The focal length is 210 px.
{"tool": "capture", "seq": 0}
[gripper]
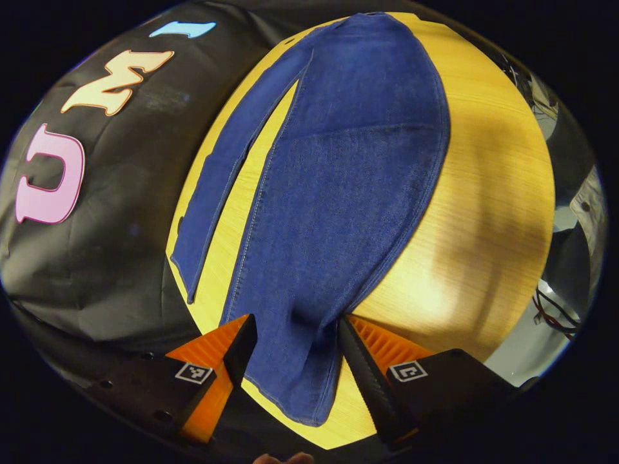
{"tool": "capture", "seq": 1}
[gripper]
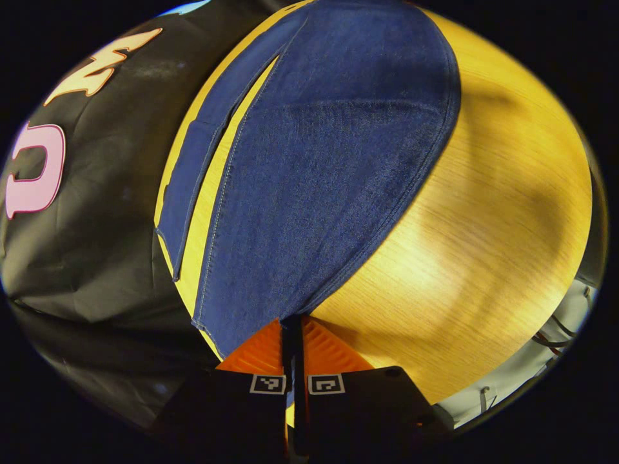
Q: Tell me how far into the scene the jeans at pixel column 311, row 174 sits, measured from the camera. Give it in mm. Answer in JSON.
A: {"value_mm": 133}
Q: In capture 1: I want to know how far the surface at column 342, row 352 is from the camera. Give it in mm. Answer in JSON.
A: {"value_mm": 86}
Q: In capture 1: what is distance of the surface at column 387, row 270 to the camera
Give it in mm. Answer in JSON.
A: {"value_mm": 101}
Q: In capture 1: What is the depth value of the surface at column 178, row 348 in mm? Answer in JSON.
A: {"value_mm": 444}
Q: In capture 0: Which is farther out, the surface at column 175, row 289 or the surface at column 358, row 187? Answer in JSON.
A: {"value": "surface at column 175, row 289"}
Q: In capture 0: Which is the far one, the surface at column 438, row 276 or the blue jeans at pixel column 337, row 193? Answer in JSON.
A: {"value": "blue jeans at pixel column 337, row 193"}
